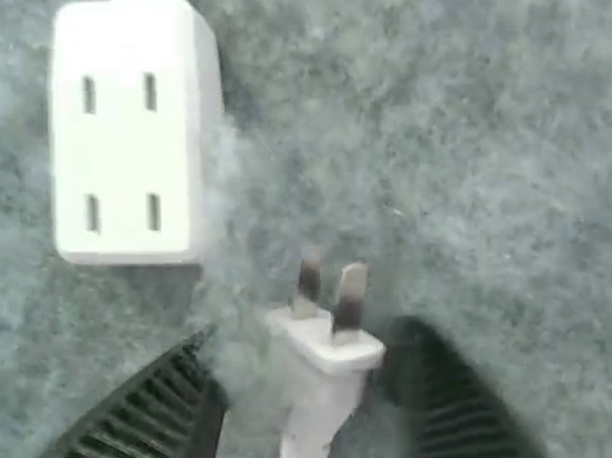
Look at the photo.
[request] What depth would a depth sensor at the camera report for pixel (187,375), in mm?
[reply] 111 millimetres.
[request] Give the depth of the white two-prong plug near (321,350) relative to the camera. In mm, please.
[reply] 109 millimetres.
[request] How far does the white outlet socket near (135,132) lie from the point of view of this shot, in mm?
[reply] 110 millimetres.
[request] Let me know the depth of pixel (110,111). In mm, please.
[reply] 111 millimetres.
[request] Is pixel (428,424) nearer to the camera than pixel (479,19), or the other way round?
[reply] Pixel (428,424).
